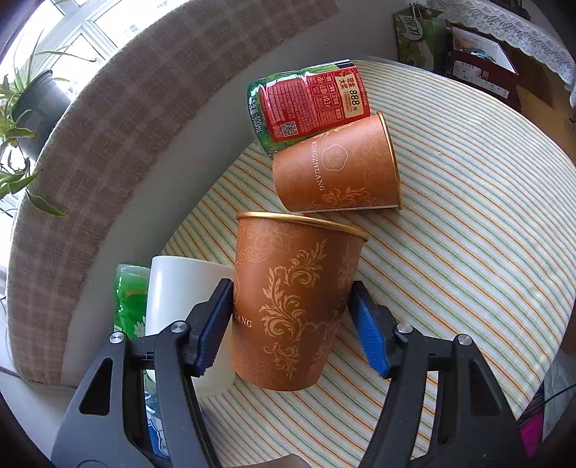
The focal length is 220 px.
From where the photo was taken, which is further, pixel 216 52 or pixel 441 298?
pixel 216 52

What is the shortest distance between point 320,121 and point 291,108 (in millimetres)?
24

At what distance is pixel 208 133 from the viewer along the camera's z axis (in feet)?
0.83

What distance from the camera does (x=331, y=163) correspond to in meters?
0.13

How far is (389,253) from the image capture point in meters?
0.15

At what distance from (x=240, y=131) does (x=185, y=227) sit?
14.9 cm

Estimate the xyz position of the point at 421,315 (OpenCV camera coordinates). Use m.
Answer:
(0.093, 0.060, 0.128)

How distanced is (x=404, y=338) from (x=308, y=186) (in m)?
0.11

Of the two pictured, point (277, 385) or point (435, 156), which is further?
point (435, 156)

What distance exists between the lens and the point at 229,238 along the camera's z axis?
0.696 ft

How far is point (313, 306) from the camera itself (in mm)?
89

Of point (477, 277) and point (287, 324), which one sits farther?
point (477, 277)

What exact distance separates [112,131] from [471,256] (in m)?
0.35

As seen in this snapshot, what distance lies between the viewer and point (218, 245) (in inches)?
8.42

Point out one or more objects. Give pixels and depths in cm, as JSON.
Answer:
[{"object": "white cup", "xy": [180, 299], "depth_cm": 12.1}, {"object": "striped tablecloth", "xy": [467, 223], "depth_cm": 13.6}, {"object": "green packet", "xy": [130, 295], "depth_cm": 15.3}]

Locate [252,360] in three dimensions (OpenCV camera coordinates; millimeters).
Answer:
(-17, 62, 91)

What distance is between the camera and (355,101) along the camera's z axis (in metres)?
0.14

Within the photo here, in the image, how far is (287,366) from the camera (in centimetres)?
8.8
